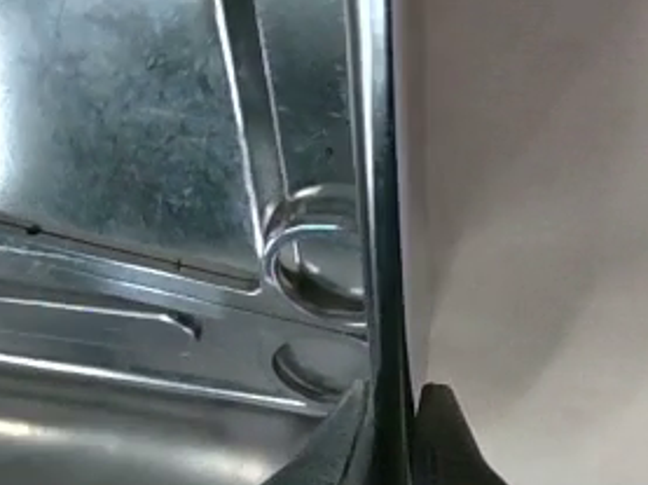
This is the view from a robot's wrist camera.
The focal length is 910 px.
Pixel (71, 481) is how far from the camera? Roughly is fine. 8 inches
Depth to pixel (263, 113), please. Roughly is fine. 6 inches
What's the 3D distance pixel (263, 113) to pixel (590, 329)? Roughly is fine. 3 inches
Which is at a greater distance from the camera, pixel (171, 26) or pixel (590, 329)? Pixel (590, 329)
From where this photo was taken, how far away is pixel (204, 272)? Roughly is fine. 7 inches
